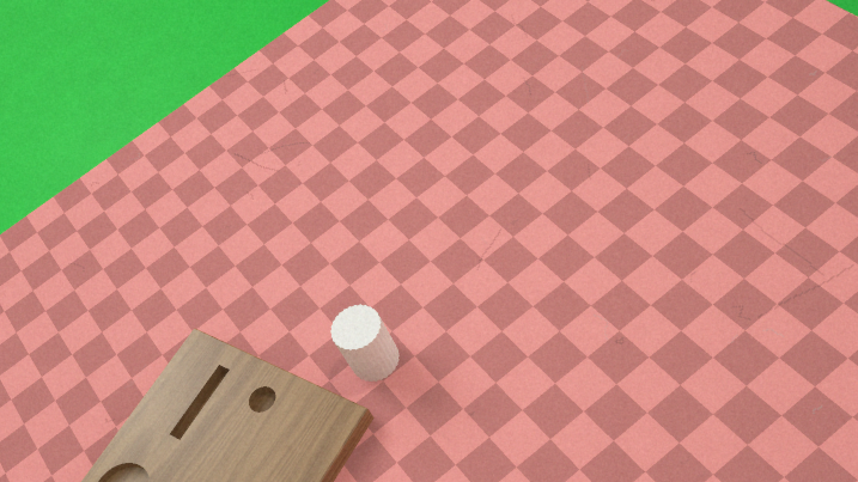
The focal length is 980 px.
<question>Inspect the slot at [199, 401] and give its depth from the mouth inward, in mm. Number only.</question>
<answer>6</answer>
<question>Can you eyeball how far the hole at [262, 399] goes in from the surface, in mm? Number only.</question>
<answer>5</answer>
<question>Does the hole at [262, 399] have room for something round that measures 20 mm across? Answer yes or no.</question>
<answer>No.</answer>
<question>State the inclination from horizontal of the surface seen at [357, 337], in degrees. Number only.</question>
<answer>0</answer>
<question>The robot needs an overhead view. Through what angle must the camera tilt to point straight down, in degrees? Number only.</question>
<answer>39</answer>
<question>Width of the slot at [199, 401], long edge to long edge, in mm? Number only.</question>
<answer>5</answer>
